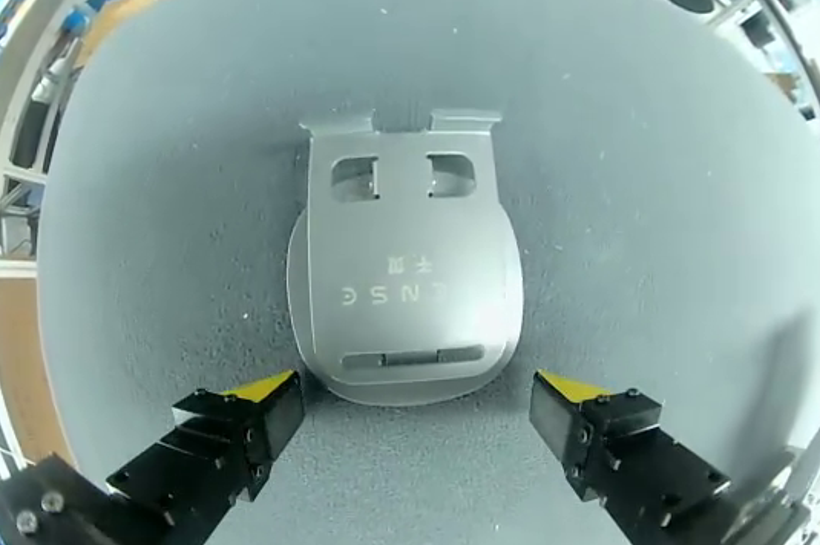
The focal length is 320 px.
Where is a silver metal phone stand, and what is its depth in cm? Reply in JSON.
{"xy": [406, 279], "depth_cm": 9.5}
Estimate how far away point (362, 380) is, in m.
0.092
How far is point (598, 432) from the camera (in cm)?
6.2
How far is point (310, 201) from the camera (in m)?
0.095
